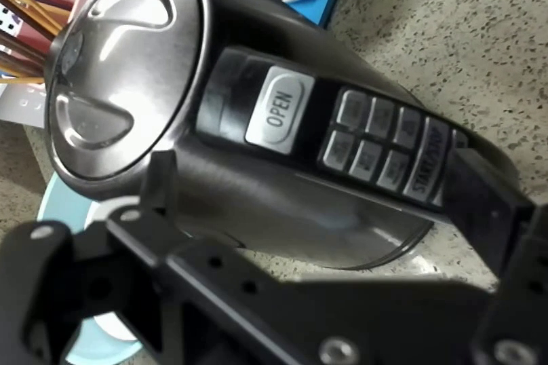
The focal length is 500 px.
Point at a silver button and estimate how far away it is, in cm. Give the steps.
Position in the image: (285, 92)
Opposite edges: (266, 147), (291, 71)
Size in pixels = sqrt((291 - 266)**2 + (147 - 71)**2) = 80 px
Real size ~ 2.9 cm
Distance = focal length * real size / size in pixels = 500 * 2.9 / 80 = 18.1 cm
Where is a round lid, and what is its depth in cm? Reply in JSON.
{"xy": [125, 62], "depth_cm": 21.3}
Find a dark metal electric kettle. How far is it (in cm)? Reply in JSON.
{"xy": [194, 72], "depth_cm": 18.6}
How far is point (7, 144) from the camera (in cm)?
70.6
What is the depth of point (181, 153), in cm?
18.7
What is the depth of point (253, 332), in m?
0.075
